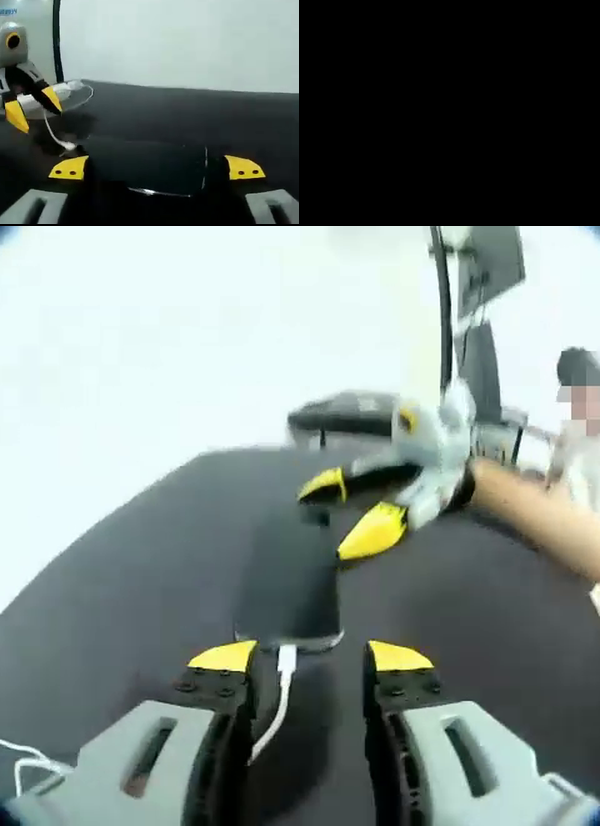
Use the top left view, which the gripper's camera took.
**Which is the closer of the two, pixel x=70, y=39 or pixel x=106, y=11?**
Pixel x=106, y=11 is in front.

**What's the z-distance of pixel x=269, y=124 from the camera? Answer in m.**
0.19 m from the camera.

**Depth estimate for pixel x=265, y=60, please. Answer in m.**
Close to 0.30 m.

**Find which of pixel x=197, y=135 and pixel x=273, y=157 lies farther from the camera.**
Pixel x=197, y=135, it's more distant.

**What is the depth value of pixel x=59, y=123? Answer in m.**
It's about 0.28 m away.

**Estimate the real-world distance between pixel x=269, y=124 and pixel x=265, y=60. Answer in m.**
roughly 0.22 m

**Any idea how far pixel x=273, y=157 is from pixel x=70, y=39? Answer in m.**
approx 1.05 m

